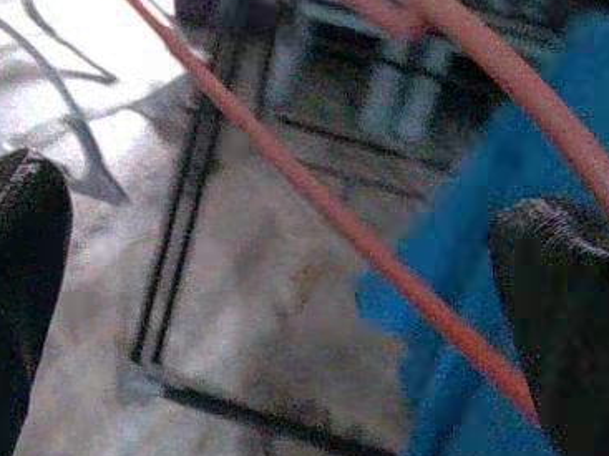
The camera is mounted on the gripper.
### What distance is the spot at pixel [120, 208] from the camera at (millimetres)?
1170 mm

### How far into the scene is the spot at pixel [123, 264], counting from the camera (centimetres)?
107.3 cm

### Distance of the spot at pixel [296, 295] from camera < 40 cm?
no

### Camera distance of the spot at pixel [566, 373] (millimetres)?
88 mm

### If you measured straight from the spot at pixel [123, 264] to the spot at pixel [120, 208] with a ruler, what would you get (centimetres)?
13.9 cm

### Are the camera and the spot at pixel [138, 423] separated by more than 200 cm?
no

